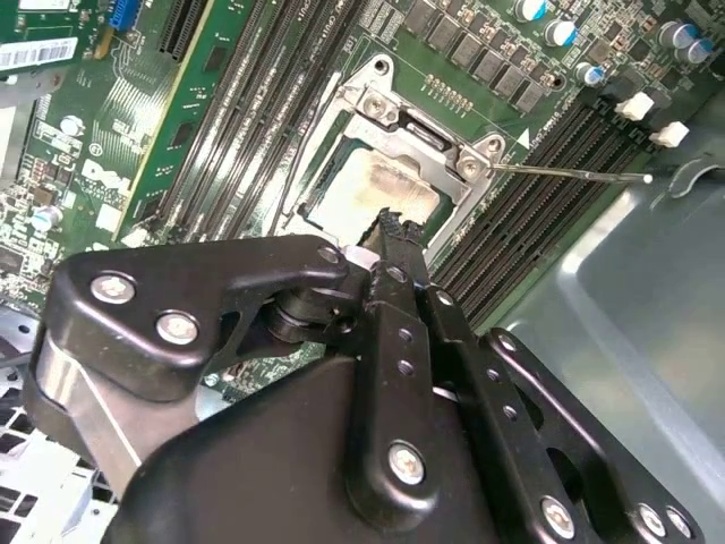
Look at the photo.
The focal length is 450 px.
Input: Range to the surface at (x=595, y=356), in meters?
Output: 0.175 meters
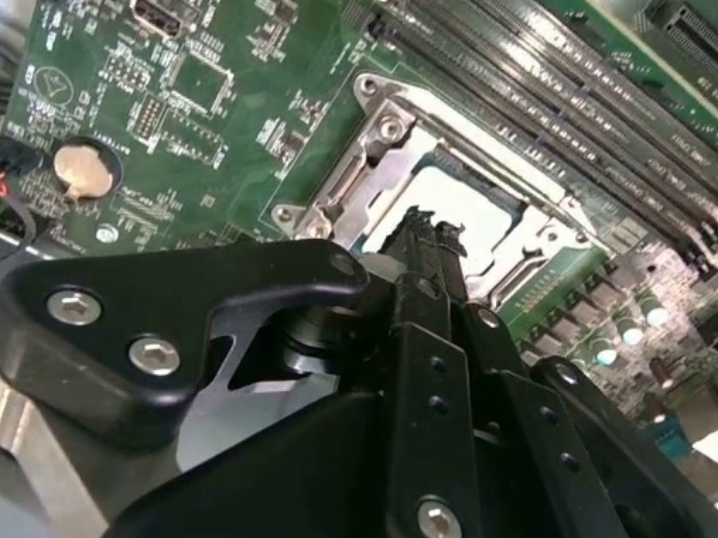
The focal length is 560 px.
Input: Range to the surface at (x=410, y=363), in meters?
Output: 0.088 meters
